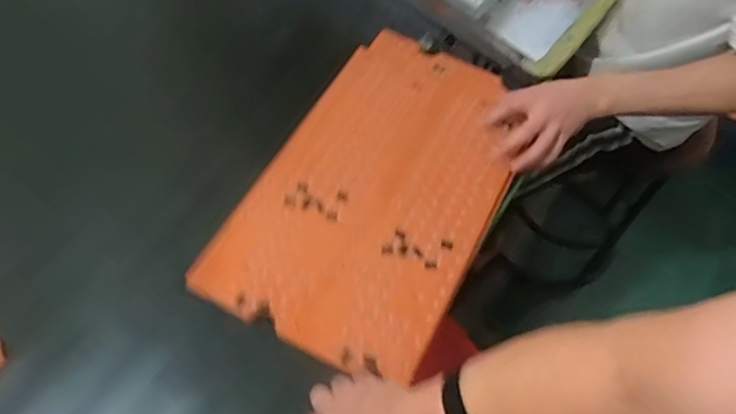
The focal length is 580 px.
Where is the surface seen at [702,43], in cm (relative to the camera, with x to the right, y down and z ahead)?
(46.0, -22.5, 80.0)

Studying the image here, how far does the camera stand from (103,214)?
1.206m

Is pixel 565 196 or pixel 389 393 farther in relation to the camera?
pixel 565 196

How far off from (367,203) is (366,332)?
0.170 m

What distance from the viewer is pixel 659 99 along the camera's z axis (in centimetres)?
76.5

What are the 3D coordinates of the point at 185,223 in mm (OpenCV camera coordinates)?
(-401, 36, 1278)

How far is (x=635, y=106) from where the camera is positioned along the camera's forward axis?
0.766m

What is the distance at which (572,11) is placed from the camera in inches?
42.69

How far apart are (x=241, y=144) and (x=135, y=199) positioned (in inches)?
9.98

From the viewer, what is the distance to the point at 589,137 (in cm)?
95.8

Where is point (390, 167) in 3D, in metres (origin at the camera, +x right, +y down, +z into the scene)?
(0.029, -0.052, 0.761)

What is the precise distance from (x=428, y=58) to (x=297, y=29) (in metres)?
0.395

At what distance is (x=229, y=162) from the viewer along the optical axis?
129.7 centimetres

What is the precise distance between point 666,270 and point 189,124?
118.2 cm

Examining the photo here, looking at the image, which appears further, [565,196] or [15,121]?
[565,196]

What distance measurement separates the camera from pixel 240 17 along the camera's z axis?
46.38 inches

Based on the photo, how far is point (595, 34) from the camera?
0.939 meters

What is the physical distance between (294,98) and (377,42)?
439mm

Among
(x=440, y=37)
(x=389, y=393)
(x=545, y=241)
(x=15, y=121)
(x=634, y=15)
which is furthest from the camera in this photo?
(x=545, y=241)

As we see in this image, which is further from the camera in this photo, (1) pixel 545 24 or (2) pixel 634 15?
(1) pixel 545 24

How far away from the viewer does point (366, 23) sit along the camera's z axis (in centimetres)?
105.0

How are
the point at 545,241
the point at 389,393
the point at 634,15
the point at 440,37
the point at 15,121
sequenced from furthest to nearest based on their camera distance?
the point at 545,241, the point at 15,121, the point at 440,37, the point at 634,15, the point at 389,393

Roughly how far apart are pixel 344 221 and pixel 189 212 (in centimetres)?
67.1
